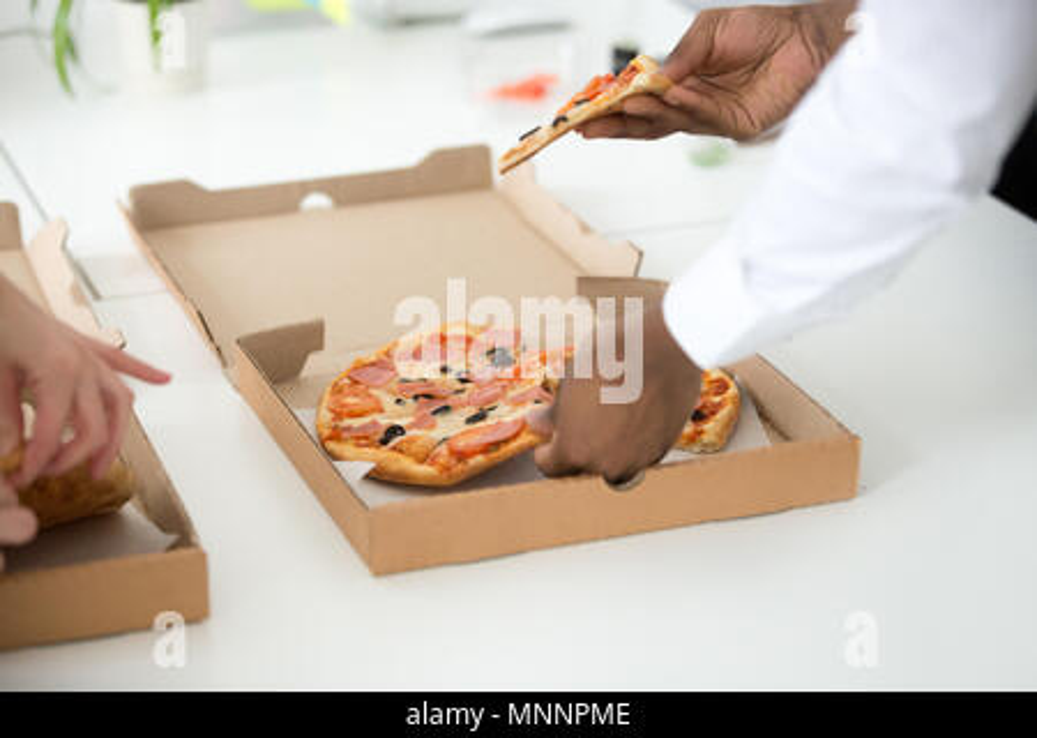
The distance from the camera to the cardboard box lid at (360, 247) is 1.71 m.
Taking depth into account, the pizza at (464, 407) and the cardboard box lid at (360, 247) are 0.30 m apart.
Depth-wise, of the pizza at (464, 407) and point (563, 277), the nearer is the pizza at (464, 407).
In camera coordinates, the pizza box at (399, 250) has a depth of 1.71 m.
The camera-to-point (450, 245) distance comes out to 1.72 m.
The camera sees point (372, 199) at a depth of 1.80 m.
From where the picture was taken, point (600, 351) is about 1.30 m away.
